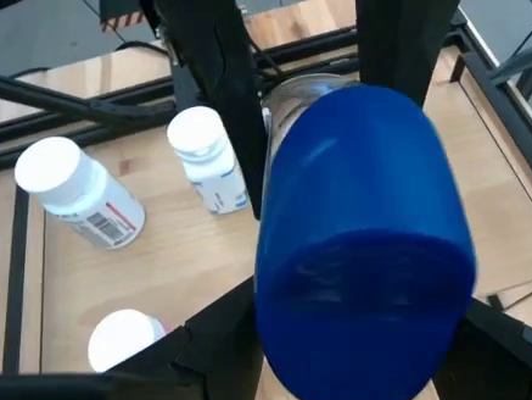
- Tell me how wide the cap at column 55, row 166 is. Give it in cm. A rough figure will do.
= 4
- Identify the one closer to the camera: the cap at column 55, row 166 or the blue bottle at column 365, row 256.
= blue bottle
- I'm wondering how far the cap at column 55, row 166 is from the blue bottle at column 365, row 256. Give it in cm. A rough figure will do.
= 27
